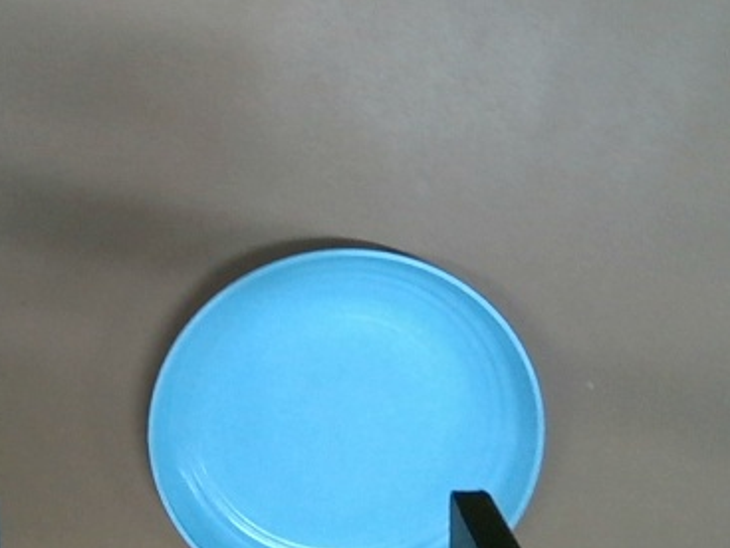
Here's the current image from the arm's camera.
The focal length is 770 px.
- From where this photo was taken, how far away is point (685, 225), in m? Answer in a sentence.
- In this image, the depth of point (685, 225) is roughly 0.408 m.
- Checking: how far is point (116, 211) from my camera right now, in m? Answer in a sentence.
- Measured from the camera, point (116, 211) is 0.372 m away.
- So how far away from us is point (479, 96) in this picture, in m? Answer in a sentence.
- The range from the camera to point (479, 96) is 0.380 m.
- Checking: how far is point (411, 58) from my camera right now, in m? Answer in a sentence.
- From the look of it, point (411, 58) is 0.371 m from the camera.
- How far is point (641, 141) from where the picture was taken, in m? Answer in a sentence.
- The estimated depth of point (641, 141) from the camera is 0.395 m.
- Tell me how far into the scene point (250, 169) sits, measured from the camera. [m] Answer in a sentence.
- Along the camera's viewing axis, point (250, 169) is 0.375 m out.
- Checking: how far is point (528, 132) from my camera right now, in m? Answer in a sentence.
- Looking through the camera, point (528, 132) is about 0.387 m away.
